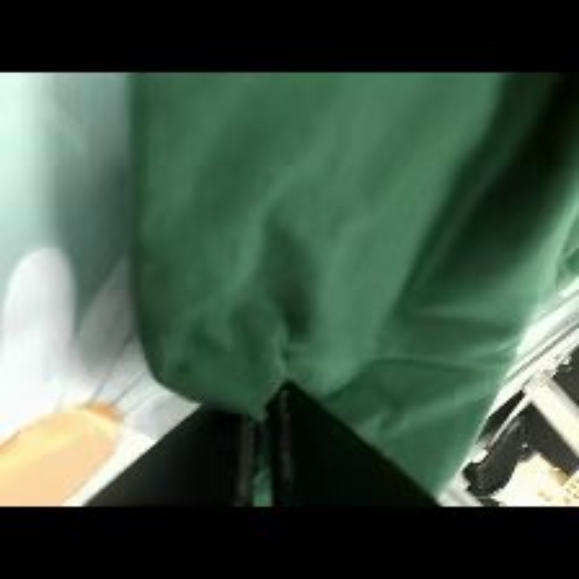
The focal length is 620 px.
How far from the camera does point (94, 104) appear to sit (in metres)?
0.087

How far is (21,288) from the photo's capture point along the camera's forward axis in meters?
0.100

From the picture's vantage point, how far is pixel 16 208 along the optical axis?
9.0cm

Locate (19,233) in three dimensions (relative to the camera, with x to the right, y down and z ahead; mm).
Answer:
(-38, -10, 93)

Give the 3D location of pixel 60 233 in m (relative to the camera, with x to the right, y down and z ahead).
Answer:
(-0.033, -0.010, 0.098)

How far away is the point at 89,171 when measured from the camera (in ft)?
0.306

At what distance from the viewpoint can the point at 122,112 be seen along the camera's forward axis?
0.091 meters

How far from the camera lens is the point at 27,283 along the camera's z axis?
3.92 inches

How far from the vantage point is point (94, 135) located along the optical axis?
3.55 inches

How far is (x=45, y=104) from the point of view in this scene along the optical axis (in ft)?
0.271

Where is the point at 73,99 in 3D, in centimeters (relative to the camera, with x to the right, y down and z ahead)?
(-2.7, -2.7, 8.5)

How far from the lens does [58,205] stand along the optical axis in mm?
94
